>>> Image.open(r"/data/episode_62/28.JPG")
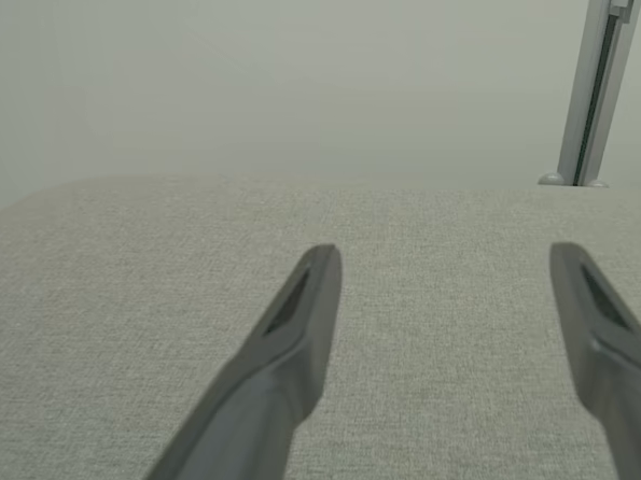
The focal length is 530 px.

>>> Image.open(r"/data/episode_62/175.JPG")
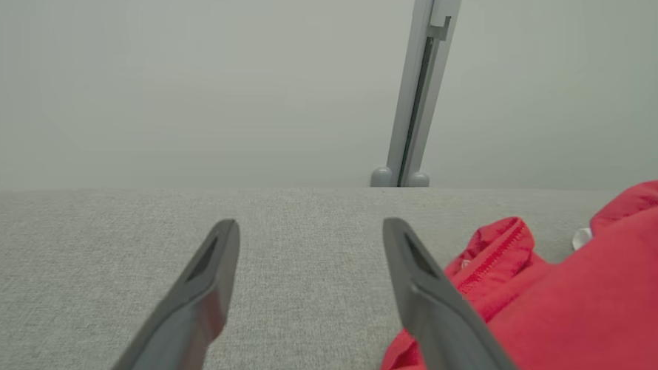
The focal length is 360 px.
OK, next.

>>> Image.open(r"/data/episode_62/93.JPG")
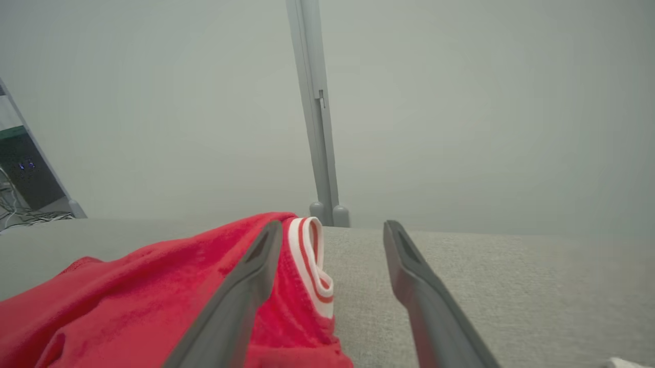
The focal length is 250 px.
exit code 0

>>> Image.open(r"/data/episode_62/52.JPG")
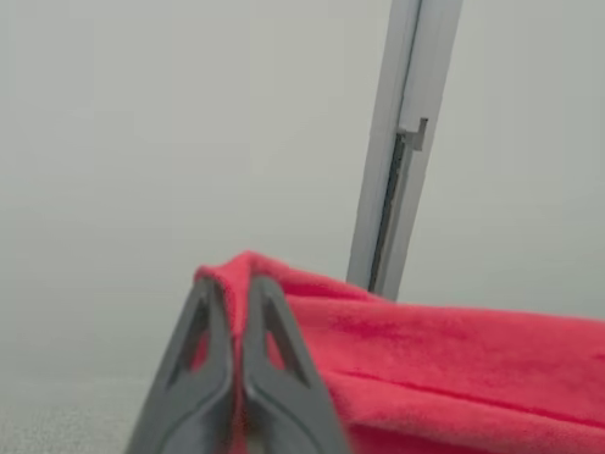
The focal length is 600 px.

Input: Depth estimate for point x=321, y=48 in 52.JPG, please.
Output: 62.9 centimeters
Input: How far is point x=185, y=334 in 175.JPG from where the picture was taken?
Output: 6.8 centimeters
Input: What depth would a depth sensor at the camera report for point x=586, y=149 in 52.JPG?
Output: 69.8 centimeters
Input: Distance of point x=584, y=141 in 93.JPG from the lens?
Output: 41.8 centimeters
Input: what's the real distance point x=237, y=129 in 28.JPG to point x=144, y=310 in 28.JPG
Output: 54.0 centimeters
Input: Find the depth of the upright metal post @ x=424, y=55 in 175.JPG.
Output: 61.3 centimeters
